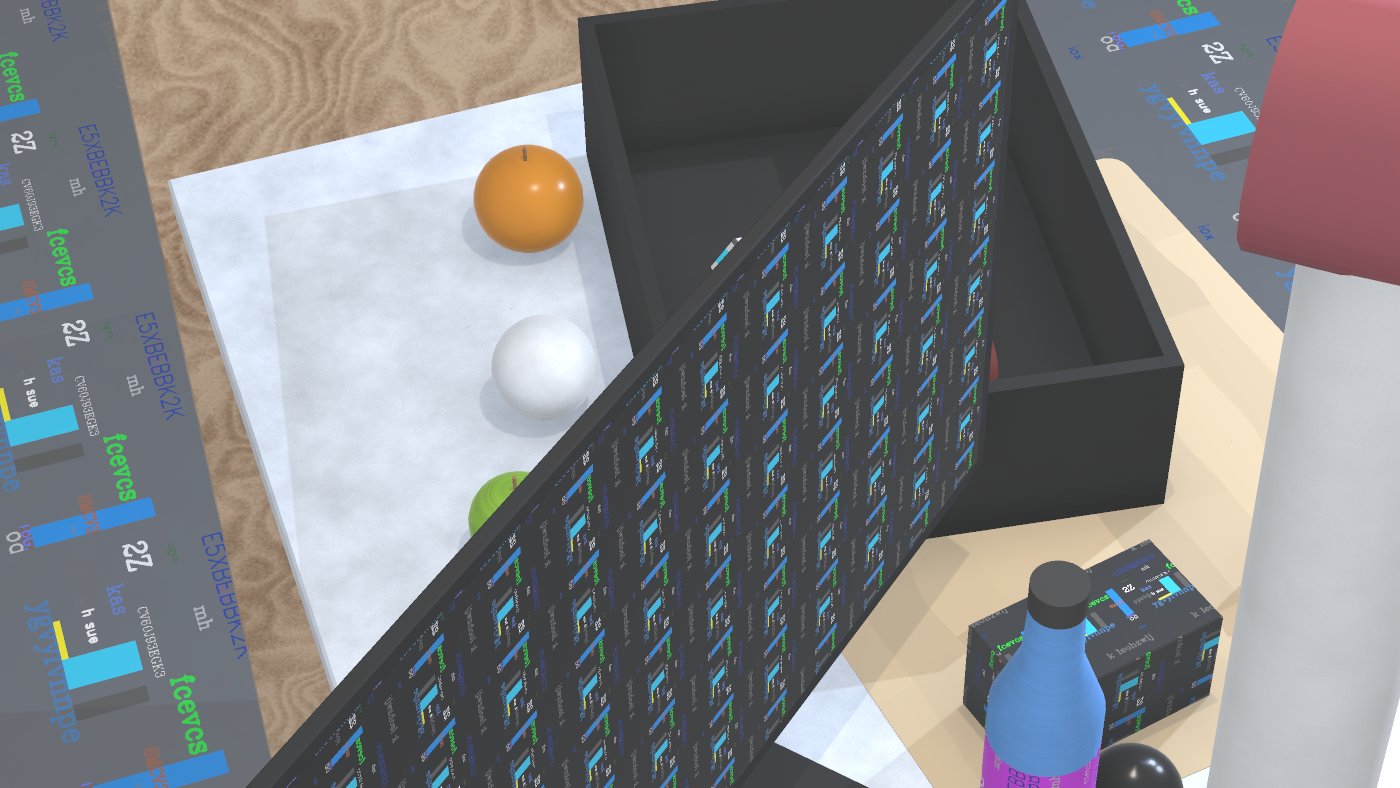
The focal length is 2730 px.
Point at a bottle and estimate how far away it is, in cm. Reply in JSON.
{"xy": [1047, 693], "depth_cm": 136.5}
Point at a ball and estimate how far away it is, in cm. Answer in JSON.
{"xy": [543, 367], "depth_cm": 169.6}
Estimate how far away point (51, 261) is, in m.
3.18
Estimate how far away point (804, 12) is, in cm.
186.1
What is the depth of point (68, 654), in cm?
276.4
